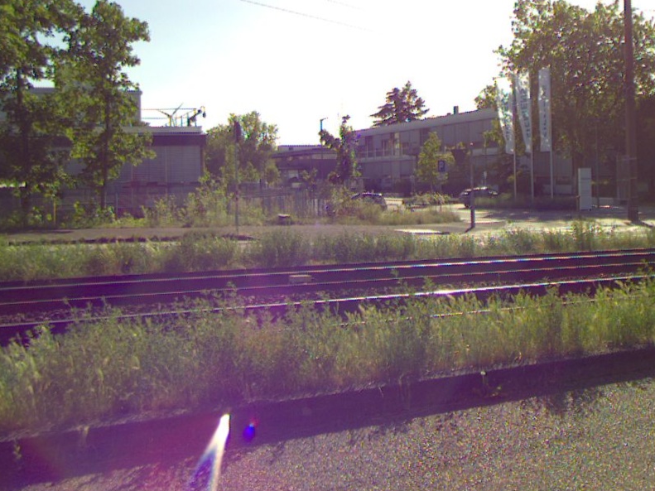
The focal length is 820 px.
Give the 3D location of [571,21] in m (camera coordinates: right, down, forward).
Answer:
(20.45, -18.02, 66.89)

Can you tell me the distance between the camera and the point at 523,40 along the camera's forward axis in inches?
2783

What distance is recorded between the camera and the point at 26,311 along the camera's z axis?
8.58 metres

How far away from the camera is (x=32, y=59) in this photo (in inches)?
1166

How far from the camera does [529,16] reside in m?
70.1

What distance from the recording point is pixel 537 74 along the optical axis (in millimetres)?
59627

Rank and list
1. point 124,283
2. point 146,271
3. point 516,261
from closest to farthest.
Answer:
point 124,283, point 146,271, point 516,261

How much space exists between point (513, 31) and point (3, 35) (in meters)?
58.2

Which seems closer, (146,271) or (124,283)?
(124,283)

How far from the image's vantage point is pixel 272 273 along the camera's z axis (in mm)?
12633

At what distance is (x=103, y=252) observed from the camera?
12.4 meters

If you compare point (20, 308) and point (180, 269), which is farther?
point (180, 269)

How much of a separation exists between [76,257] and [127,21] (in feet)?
52.9

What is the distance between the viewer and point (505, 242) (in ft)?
53.8

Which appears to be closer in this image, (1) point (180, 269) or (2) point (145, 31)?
(1) point (180, 269)

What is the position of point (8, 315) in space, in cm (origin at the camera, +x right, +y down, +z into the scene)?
(-306, 64, 794)

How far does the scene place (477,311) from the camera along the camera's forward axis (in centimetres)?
647

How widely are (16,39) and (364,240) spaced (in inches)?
577

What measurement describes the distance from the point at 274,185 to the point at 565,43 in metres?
41.3

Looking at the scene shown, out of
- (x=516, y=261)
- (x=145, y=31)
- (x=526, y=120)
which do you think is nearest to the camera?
(x=516, y=261)

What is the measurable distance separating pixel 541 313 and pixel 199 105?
44555 mm

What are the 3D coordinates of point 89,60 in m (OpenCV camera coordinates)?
(-8.43, -6.32, 28.59)

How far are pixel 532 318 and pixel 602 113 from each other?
64635 mm
